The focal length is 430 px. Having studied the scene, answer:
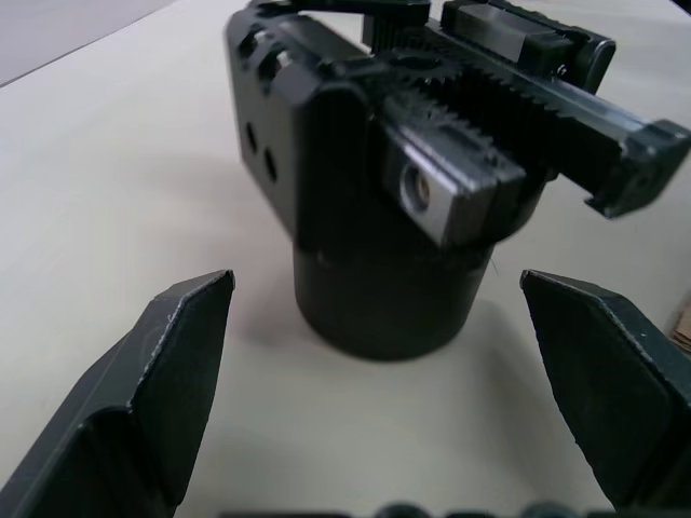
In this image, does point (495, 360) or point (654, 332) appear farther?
point (495, 360)

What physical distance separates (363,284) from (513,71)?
4.7 centimetres

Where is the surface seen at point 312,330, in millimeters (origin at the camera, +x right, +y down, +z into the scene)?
(-8, 20, 110)

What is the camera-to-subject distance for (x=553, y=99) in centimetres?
6.4

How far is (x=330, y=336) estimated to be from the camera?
0.106 m

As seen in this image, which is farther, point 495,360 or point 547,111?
point 495,360

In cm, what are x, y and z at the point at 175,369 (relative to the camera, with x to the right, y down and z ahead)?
(-2.7, 1.8, 6.7)

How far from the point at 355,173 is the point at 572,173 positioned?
1.29 inches

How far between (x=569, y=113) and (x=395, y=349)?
0.204 ft

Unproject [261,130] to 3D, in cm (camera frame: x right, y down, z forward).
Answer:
(-1.4, -2.2, 7.4)

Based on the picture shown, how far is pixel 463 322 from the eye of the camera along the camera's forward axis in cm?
10.9

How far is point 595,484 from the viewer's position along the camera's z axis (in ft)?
0.266

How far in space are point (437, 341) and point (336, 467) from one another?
0.124ft

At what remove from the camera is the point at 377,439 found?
0.090 meters

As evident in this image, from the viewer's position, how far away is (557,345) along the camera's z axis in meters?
0.084

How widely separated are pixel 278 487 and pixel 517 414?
0.053 metres

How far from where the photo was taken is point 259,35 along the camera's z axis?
0.238ft

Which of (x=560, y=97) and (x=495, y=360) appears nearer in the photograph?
(x=560, y=97)

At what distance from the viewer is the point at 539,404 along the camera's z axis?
9.5cm

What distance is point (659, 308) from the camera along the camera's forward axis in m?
0.116

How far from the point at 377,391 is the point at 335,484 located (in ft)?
0.075
